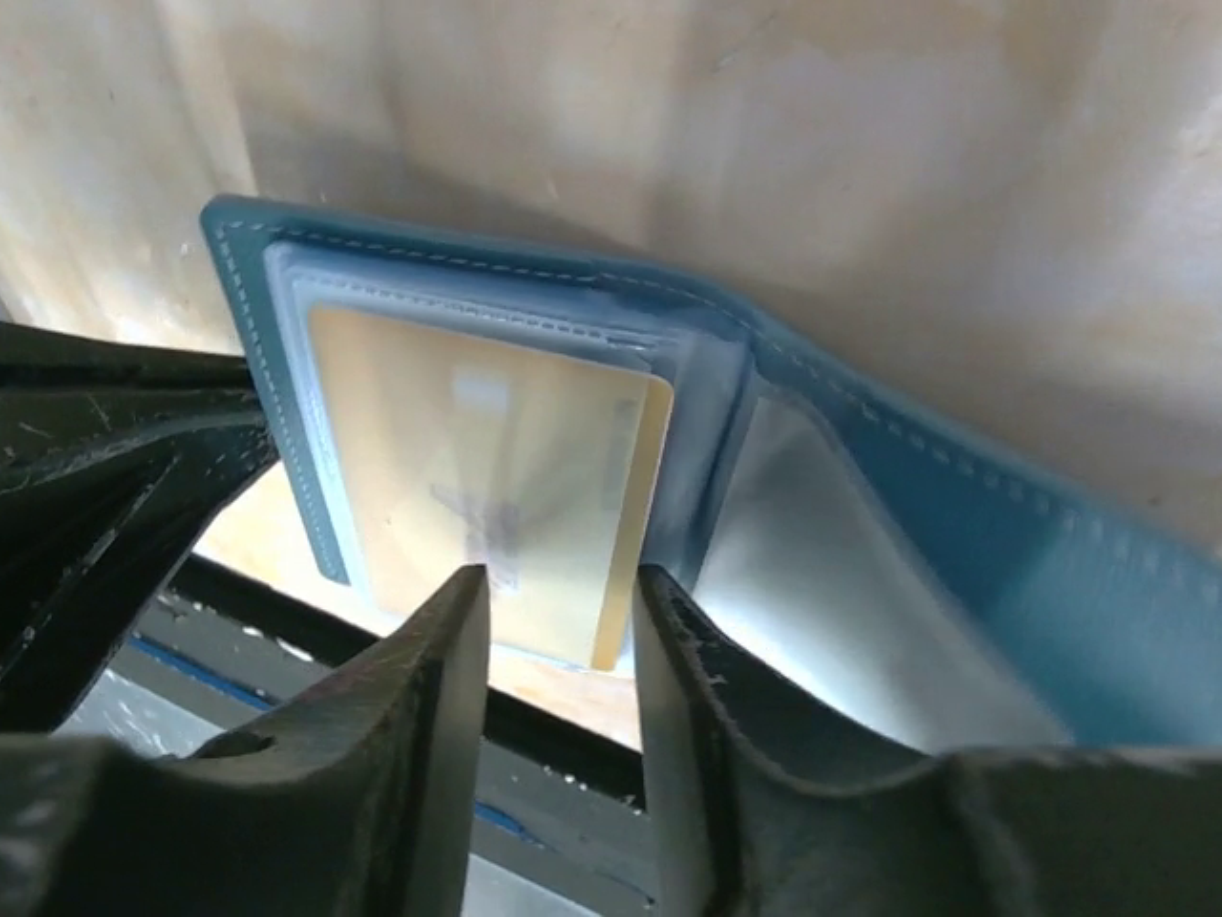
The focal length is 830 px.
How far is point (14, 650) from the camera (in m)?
0.13
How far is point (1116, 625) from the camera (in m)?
0.11
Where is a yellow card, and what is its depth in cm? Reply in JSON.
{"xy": [501, 438], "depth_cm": 12.7}
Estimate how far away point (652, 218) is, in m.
0.11
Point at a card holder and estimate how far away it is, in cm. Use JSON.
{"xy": [978, 610], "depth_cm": 11.9}
